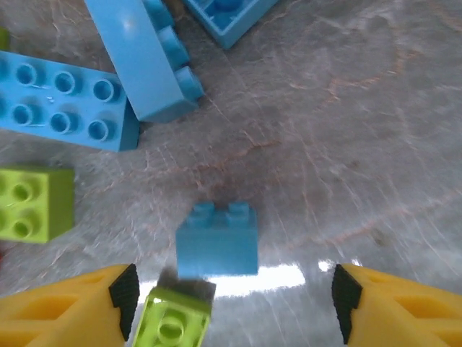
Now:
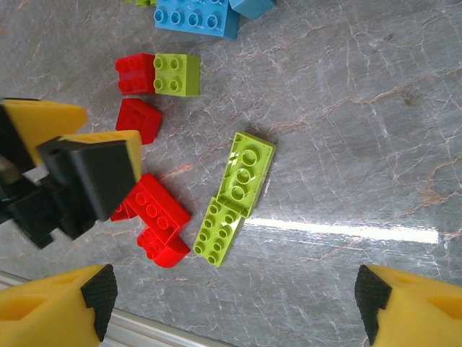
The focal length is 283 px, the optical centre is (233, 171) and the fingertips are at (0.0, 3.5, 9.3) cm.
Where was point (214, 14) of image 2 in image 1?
[101, 118]
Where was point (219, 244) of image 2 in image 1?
out of view
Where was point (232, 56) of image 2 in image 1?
[132, 172]
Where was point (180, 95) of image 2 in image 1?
[38, 241]
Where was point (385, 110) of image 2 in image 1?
[354, 252]
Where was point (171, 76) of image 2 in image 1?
[16, 208]
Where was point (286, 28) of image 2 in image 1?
[218, 140]
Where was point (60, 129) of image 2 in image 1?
out of view
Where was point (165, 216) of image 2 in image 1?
out of view
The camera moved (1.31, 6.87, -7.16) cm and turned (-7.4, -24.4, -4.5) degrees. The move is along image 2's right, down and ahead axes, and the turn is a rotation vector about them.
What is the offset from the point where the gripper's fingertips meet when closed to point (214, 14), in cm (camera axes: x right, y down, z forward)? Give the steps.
In image 1: (101, 118)
Lens distortion: small
With the camera's turn undone = (101, 118) rotated by (7.4, 24.4, 4.5) degrees = (234, 80)
Disparity in y = 80 - 14 = 66 px
Pixels from centre = 80 - 171 = -91 px
Depth = (focal length * move down - pixels from centre * move ahead) / disparity = (283 * 6.87 - (-91) * (-7.16)) / 66 = (1944.21 - 651.56) / 66 = 1292.65 / 66 = 19.6 cm
Right of the camera = (x - centre x) * depth / focal length = (214 - 233) * 19.6 / 283 = -1.3 cm
Down from the camera = (y - centre y) * depth / focal length = (14 - 171) * 19.6 / 283 = -10.9 cm
From the fingertips = (right, down, depth) - fingertips = (-1.3, -10.9, 19.6) - (0.0, 3.5, 9.3) = (-1.3, -14.4, 10.3) cm
Between the fingers? no
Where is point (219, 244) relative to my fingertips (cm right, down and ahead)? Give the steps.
In image 1: out of view, so can't triangulate
Depth ≈ 24.9 cm
Right of the camera = (x - centre x) * depth / focal length = (219 - 233) * 24.9 / 283 = -1.2 cm
Down from the camera = (y - centre y) * depth / focal length = (244 - 171) * 24.9 / 283 = 6.4 cm
From the fingertips = (right, down, depth) - fingertips = (-1.2, 6.4, 24.9) - (0.0, 3.5, 9.3) = (-1.2, 2.9, 15.6) cm
Between the fingers? no
